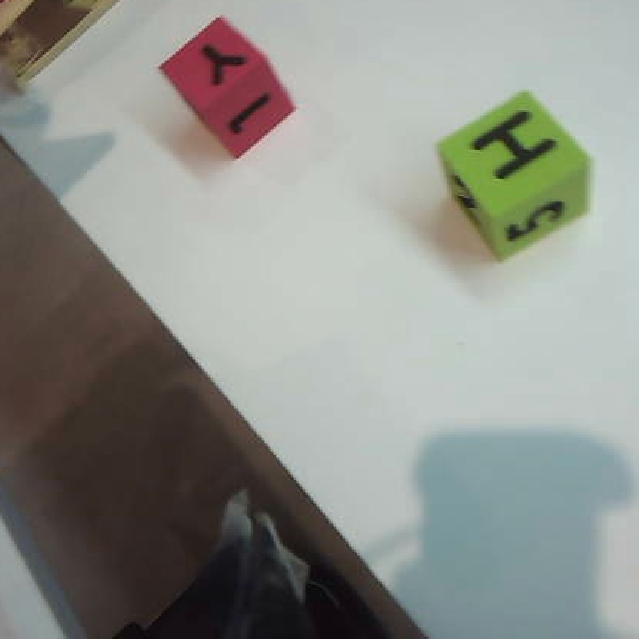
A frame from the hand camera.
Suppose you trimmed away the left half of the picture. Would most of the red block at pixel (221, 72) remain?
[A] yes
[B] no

B

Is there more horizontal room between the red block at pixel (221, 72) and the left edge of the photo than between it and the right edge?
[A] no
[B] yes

A

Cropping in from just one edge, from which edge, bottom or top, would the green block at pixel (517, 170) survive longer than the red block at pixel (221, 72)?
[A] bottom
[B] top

B

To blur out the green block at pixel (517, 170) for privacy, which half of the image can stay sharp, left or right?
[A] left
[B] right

A

